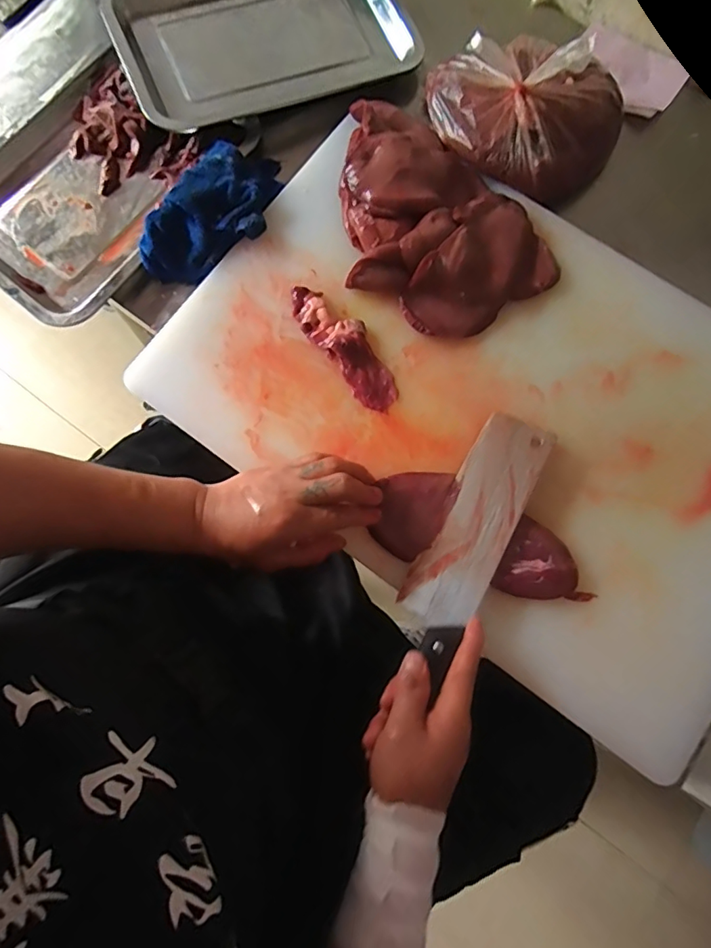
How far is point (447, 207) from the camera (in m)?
0.477
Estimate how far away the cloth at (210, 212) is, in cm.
49.8
